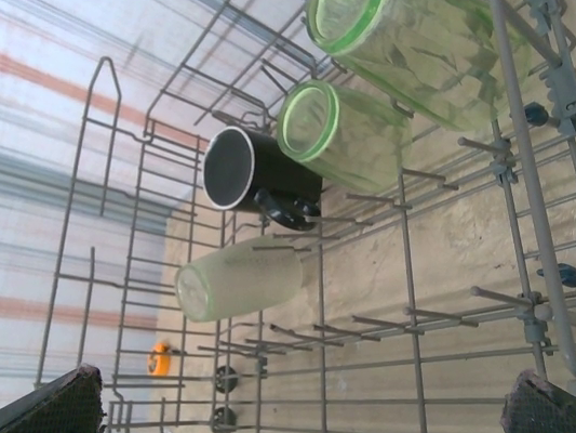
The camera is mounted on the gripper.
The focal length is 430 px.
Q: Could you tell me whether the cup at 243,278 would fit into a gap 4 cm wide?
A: no
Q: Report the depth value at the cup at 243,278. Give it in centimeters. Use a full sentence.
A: The camera is separated from the cup at 243,278 by 41.1 cm.
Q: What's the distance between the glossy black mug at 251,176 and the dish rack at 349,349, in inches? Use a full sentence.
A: The distance separating the glossy black mug at 251,176 and the dish rack at 349,349 is roughly 7.6 in.
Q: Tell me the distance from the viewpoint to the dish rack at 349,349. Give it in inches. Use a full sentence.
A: Looking through the camera, the dish rack at 349,349 is about 16.6 in away.
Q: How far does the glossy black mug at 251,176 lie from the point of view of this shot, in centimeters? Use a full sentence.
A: From the viewpoint of this photo, the glossy black mug at 251,176 is 38.2 cm away.
